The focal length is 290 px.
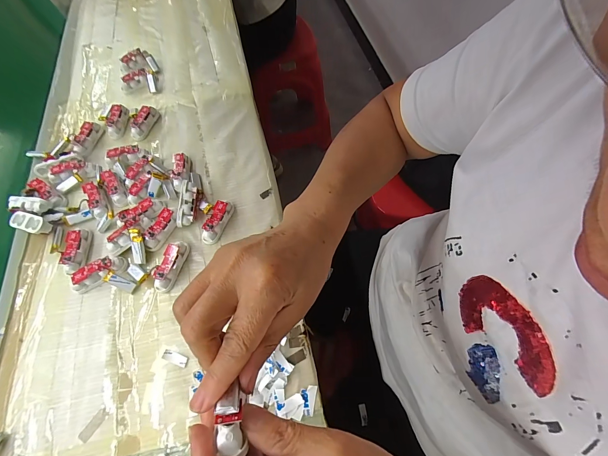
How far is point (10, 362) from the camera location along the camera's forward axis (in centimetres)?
30.9

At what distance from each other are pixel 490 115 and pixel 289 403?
1.016 ft

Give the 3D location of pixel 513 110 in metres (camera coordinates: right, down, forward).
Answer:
(0.151, -0.084, 0.212)

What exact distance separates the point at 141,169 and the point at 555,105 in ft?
1.480

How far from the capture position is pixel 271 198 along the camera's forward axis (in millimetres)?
398

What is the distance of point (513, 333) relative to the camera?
0.234m

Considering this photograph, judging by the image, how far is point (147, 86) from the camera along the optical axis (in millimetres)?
510

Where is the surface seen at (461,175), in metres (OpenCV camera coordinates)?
(0.147, -0.049, 0.275)

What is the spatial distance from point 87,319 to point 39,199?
0.561 ft

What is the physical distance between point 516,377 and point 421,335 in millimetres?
115

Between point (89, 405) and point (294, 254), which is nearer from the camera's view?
point (294, 254)

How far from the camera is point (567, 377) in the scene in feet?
0.647

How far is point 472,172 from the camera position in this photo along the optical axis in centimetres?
25.8

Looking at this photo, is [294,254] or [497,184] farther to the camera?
[497,184]

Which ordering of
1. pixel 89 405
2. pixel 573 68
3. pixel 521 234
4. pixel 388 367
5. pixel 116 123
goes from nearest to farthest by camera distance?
pixel 573 68 < pixel 521 234 < pixel 89 405 < pixel 388 367 < pixel 116 123

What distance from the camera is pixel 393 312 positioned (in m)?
0.383

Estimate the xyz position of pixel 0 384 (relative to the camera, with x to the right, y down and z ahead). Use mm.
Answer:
(-312, 161, 300)

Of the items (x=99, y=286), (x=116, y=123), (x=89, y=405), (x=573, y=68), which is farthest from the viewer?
(x=116, y=123)

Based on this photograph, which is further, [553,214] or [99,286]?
[99,286]

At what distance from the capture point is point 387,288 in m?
0.410

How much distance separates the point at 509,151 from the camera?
8.80 inches

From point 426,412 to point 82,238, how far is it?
18.80 inches

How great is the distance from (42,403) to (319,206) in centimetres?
33.9
